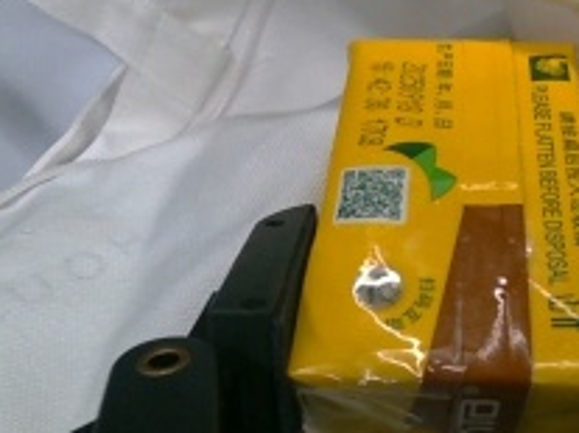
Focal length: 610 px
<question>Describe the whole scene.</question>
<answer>A shiny yellow carton with a brown panel, a QR code and printed text sits on the right. Black gripper parts are beside it at the bottom. Behind them is white fabric-like material, with a pale blue-grey area at the upper left.</answer>
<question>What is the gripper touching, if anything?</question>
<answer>The black gripper appears to be against the side of the yellow carton.</answer>
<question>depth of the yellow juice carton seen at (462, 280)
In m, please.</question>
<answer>That's 0.077 m.</answer>
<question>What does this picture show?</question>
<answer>A close view of a yellow carton next to a black gripper, with white fabric-like material behind.</answer>
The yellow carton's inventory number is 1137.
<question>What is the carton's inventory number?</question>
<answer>1137</answer>
